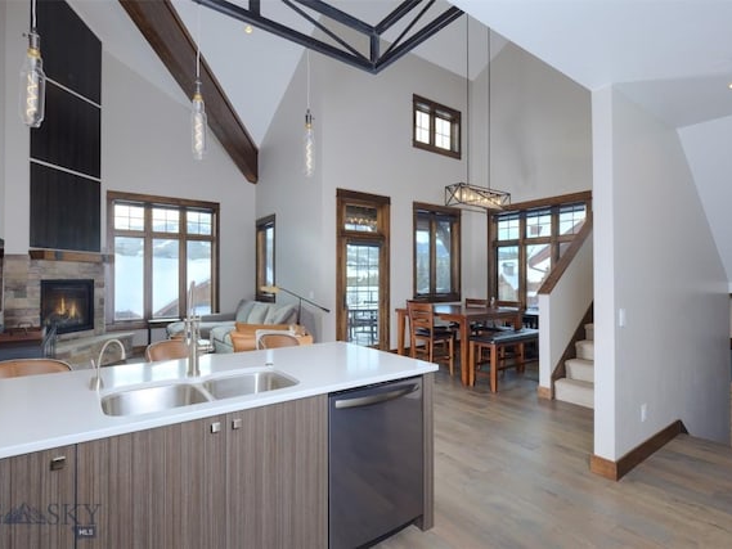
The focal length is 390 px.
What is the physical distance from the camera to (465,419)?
359 cm

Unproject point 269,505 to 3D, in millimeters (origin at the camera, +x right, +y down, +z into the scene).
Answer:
(-387, 924, 1536)

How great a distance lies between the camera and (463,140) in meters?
7.50

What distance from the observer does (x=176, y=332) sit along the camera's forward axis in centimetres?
573

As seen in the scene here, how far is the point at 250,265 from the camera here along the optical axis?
7.57 metres

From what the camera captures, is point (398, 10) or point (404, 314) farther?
point (404, 314)

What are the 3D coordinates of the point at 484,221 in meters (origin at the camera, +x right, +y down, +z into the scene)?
(2.25, -1.01, 7.46)

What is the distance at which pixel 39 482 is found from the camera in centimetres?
110

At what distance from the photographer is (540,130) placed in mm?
6634

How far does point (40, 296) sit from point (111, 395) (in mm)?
4473

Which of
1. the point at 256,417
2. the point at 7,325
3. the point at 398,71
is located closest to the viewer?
the point at 256,417

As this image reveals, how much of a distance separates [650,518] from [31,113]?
12.3 feet

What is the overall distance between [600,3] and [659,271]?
7.22 ft

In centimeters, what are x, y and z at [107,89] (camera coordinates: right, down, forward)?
(-408, -292, 600)

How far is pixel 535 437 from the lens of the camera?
325cm

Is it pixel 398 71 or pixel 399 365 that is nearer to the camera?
pixel 399 365

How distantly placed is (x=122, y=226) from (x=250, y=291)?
7.96 feet

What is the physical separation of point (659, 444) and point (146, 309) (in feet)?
22.7

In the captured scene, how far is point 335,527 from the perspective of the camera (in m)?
1.71

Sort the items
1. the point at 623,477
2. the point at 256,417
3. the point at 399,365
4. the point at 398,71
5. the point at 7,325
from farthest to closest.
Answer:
the point at 398,71 > the point at 7,325 > the point at 623,477 > the point at 399,365 > the point at 256,417

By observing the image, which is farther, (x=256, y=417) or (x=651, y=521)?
(x=651, y=521)

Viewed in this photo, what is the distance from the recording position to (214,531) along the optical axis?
4.62 ft

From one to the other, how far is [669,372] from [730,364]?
9.05ft
